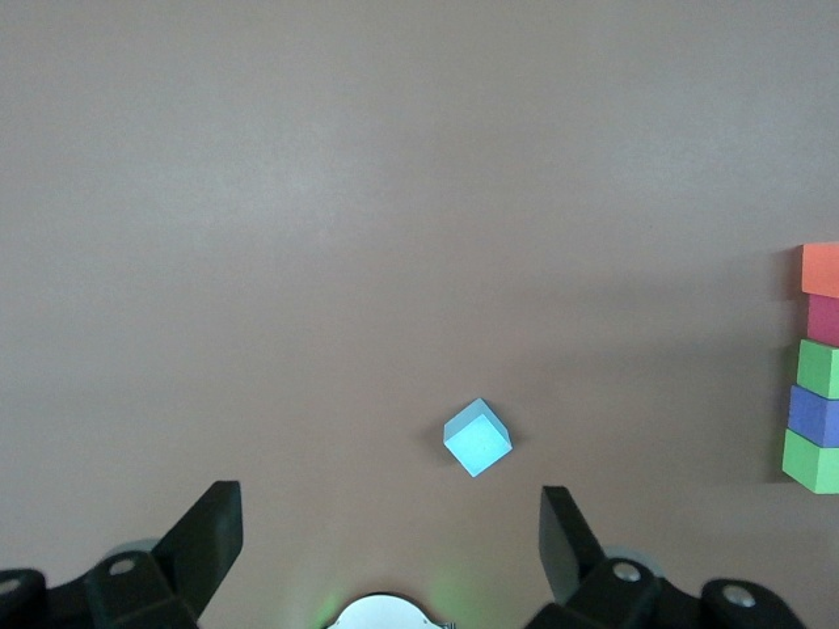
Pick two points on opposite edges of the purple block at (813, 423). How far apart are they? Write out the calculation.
Actual size ≈ 5.7 cm
Opposite edges: (812, 441), (816, 395)
Size in pixels = √((816 - 812)² + (441 - 395)²) = 46 px
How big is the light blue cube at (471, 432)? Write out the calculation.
Actual size ≈ 7.7 cm
Opposite edges: (457, 414), (496, 462)
Size in pixels = √((496 - 457)² + (462 - 414)²) = 62 px
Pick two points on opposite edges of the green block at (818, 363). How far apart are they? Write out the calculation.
Actual size ≈ 6.2 cm
Opposite edges: (818, 343), (818, 395)
Size in pixels = 395 - 343 = 52 px
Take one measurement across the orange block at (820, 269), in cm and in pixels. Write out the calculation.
Actual size ≈ 5.8 cm
Opposite edges: (820, 244), (820, 294)
Size in pixels = 294 - 244 = 50 px
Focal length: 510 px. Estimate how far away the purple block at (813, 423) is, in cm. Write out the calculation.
Distance = focal length × actual size / size in pixels = 510 × 5.7 / 46 = 63.2 cm
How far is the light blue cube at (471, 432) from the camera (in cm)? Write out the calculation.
Distance = focal length × actual size / size in pixels = 510 × 7.7 / 62 = 63.3 cm
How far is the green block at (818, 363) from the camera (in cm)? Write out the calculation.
Distance = focal length × actual size / size in pixels = 510 × 6.2 / 52 = 60.8 cm
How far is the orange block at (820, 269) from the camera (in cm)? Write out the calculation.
Distance = focal length × actual size / size in pixels = 510 × 5.8 / 50 = 59.2 cm
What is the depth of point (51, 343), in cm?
67.4
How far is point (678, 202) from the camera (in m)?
0.613
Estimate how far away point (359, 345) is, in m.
0.660
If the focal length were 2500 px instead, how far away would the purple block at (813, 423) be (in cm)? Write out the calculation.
Distance = focal length × actual size / size in pixels = 2500 × 5.7 / 46 = 309.8 cm
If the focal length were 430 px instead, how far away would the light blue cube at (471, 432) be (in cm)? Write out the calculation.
Distance = focal length × actual size / size in pixels = 430 × 7.7 / 62 = 53.4 cm
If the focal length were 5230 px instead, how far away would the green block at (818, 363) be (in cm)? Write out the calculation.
Distance = focal length × actual size / size in pixels = 5230 × 6.2 / 52 = 623.6 cm
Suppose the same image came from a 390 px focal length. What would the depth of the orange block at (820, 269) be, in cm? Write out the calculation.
Distance = focal length × actual size / size in pixels = 390 × 5.8 / 50 = 45.2 cm
